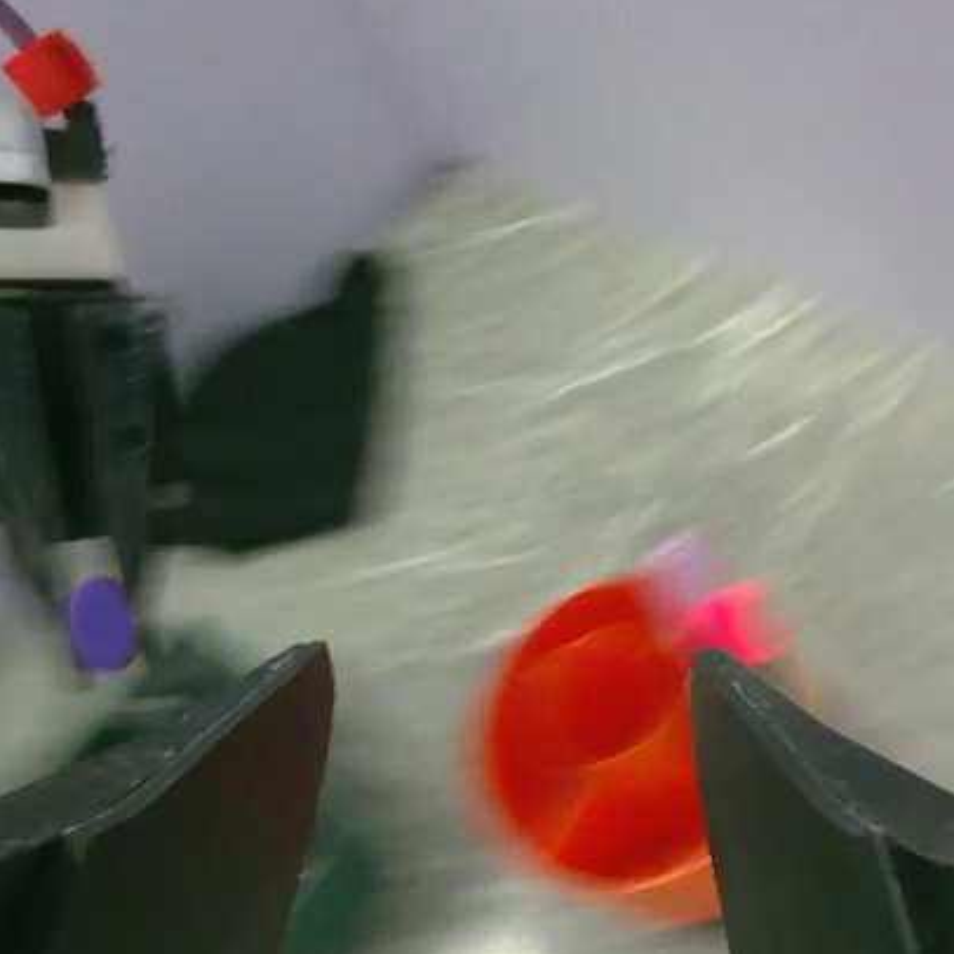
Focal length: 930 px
1. To blur out the purple cap located at (x=102, y=623) for privacy, which half of the image should I blur, left or right?
left
2. Would a gripper entering from the right border of the photo reach the purple cap located at (x=102, y=623) sooner than one entering from the left border?
no
